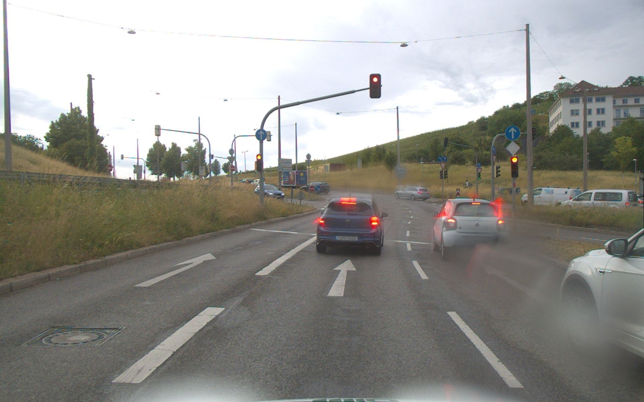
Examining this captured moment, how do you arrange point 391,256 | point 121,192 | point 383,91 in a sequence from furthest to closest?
point 383,91 → point 121,192 → point 391,256

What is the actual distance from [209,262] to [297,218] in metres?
17.9

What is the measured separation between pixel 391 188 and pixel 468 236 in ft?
213

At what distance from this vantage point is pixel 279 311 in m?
7.28

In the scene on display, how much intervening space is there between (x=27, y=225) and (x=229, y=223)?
10.6 m

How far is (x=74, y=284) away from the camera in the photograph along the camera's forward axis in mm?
8961

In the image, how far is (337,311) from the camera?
7314mm

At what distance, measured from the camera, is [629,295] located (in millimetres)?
4670

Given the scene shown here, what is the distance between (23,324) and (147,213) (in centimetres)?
914

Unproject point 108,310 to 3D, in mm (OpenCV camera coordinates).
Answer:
(-2843, 1404, 7050)

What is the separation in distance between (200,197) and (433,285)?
11.9 metres

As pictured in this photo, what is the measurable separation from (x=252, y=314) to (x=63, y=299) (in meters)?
2.93

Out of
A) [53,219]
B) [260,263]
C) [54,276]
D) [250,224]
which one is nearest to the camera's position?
[54,276]

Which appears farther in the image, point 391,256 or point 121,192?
point 121,192

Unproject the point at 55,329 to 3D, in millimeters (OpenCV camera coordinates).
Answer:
(-3095, 1428, 6173)

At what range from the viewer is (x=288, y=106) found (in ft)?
88.5

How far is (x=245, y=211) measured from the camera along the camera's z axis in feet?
77.8

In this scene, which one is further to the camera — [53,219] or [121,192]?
[121,192]

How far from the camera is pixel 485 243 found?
1328cm

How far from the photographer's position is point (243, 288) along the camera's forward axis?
29.0 ft

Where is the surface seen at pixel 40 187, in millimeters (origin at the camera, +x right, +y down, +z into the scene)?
(-6544, -222, 12357)

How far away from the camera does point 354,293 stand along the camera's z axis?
8.57 m
